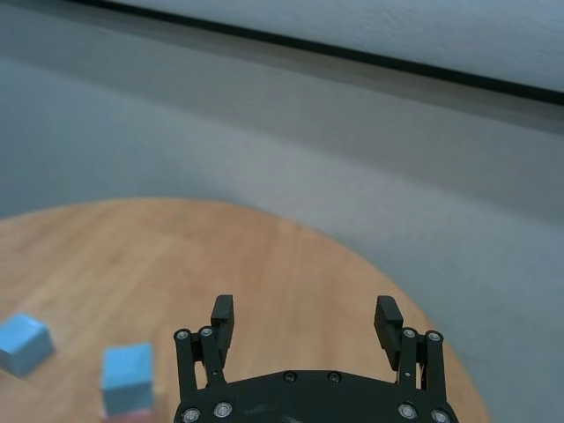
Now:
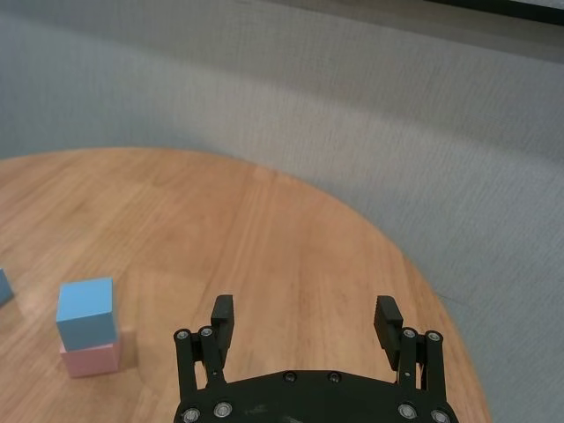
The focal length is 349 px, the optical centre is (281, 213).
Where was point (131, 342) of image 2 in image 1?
[163, 404]
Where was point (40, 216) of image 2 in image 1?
[78, 268]
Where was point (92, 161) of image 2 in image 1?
[126, 212]
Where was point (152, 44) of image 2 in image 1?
[187, 104]
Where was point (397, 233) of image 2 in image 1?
[418, 290]
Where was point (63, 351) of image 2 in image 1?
[103, 416]
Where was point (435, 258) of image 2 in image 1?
[457, 317]
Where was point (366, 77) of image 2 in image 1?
[389, 143]
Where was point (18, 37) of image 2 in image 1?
[66, 94]
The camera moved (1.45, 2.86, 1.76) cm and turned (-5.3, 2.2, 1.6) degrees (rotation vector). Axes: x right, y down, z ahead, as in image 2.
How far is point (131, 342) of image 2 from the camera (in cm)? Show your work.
Match in image 1: (163, 404)
Lens distortion: small
Corrected for the turn = (163, 404) rotated by (5.3, -2.2, -1.6) degrees = (158, 369)
Disparity in x = 158 - 131 = 27 px
Pixels from centre = 158 - 281 = -123 px
Depth = (focal length * move right - pixels from centre * move ahead) / disparity = (349 * 1.45 - (-123) * 1.76) / 27 = (506.05 - (-216.48)) / 27 = 722.53 / 27 = 26.8 cm
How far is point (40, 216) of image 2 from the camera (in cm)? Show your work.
Match in image 1: (78, 268)
Lens distortion: small
Corrected for the turn = (78, 268) rotated by (5.3, -2.2, -1.6) degrees = (63, 242)
Disparity in y = 242 - 216 = 26 px
Pixels from centre = 242 - 213 = 29 px
Depth = (focal length * move down - pixels from centre * move ahead) / disparity = (349 * 2.86 - 29 * 1.76) / 26 = (998.14 - 51.04) / 26 = 947.1 / 26 = 36.4 cm
